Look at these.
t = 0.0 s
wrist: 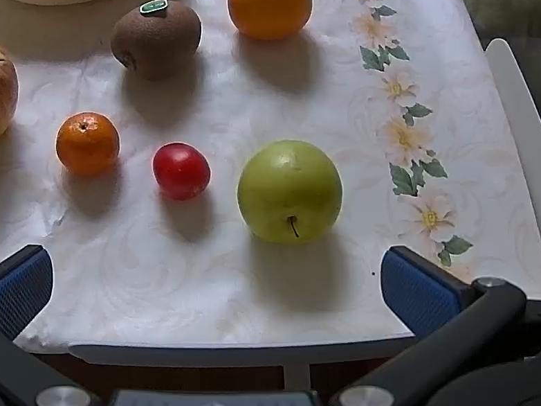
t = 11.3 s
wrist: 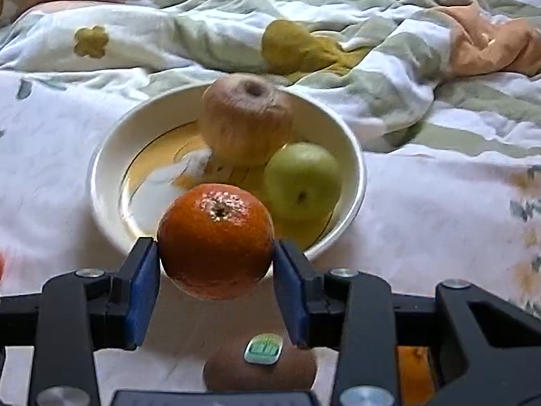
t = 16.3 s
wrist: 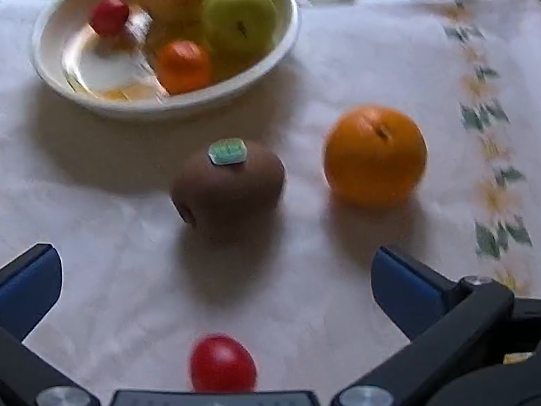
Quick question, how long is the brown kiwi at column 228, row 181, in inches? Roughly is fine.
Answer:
2 in
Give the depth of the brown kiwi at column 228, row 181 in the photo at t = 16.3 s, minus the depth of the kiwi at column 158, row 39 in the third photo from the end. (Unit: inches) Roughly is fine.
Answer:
-2 in
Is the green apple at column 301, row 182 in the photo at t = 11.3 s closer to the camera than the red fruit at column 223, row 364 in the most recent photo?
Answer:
no
